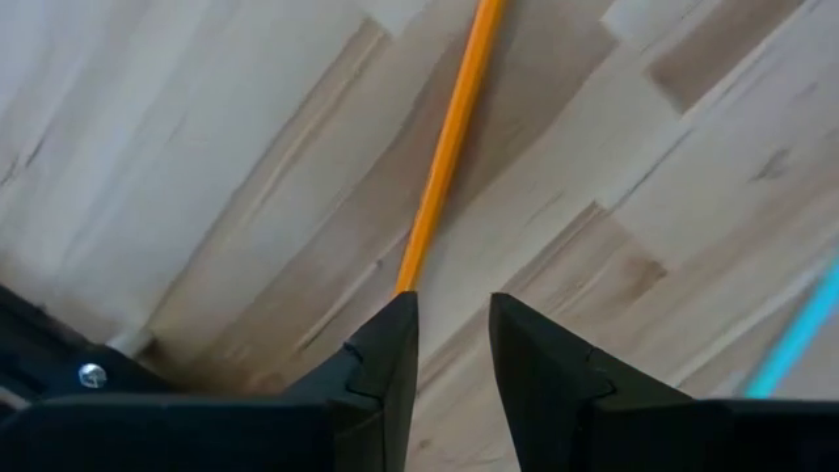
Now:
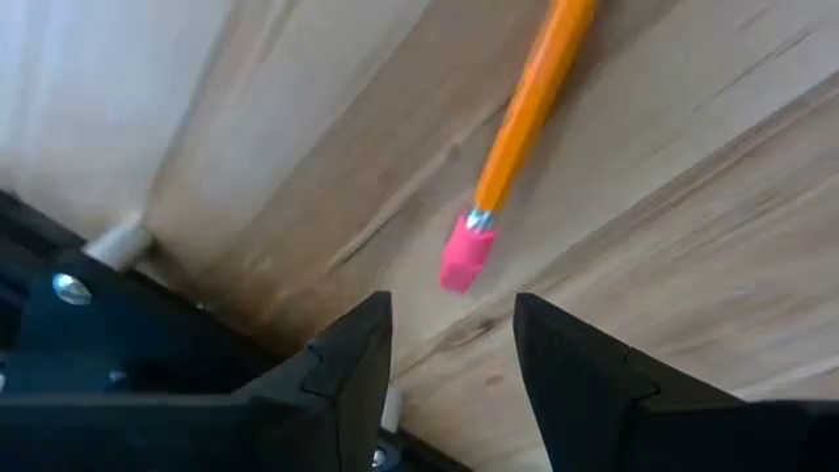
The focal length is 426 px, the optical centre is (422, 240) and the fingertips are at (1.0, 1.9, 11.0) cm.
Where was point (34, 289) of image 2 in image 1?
[56, 380]
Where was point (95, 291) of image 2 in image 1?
[110, 377]
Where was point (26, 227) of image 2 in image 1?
[50, 334]
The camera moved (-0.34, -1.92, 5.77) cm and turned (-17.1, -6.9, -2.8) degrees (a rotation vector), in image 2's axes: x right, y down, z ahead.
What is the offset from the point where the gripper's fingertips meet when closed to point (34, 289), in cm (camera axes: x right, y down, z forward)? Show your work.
In image 1: (56, 380)
Lens distortion: small
Corrected for the turn = (56, 380) rotated by (17.1, 6.9, 2.8) degrees = (147, 228)
Disparity in x = 147 - 34 = 113 px
Pixels from centre = 147 - 422 = -275 px
Depth = (focal length × move right - pixels from centre × move ahead) / disparity = (426 × (-0.34) - (-275) × 5.77) / 113 = (-144.84 - (-1586.75)) / 113 = 1441.91 / 113 = 12.8 cm
Right of the camera = (x - centre x) × depth / focal length = (34 - 422) × 12.8 / 426 = -11.7 cm
Down from the camera = (y - centre y) × depth / focal length = (289 - 240) × 12.8 / 426 = 1.5 cm
From the fingertips = (right, down, depth) - fingertips = (-11.7, 1.5, 12.8) - (1.0, 1.9, 11.0) = (-12.7, -0.4, 1.8) cm
Would closing now pinch that exact spot? no
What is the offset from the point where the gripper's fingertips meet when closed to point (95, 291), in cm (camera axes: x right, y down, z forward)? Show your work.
In image 1: (110, 377)
Lens distortion: small
Corrected for the turn = (110, 377) rotated by (17.1, 6.9, 2.8) degrees = (191, 228)
Disparity in x = 191 - 95 = 96 px
Pixels from centre = 191 - 422 = -231 px
Depth = (focal length × move right - pixels from centre × move ahead) / disparity = (426 × (-0.34) - (-231) × 5.77) / 96 = (-144.84 - (-1332.87)) / 96 = 1188.03 / 96 = 12.4 cm
Right of the camera ≈ -9.7 cm
Down from the camera ≈ 1.5 cm
From the fingertips = (right, down, depth) - fingertips = (-9.7, 1.5, 12.4) - (1.0, 1.9, 11.0) = (-10.7, -0.4, 1.4) cm
Would closing now pinch that exact spot? no
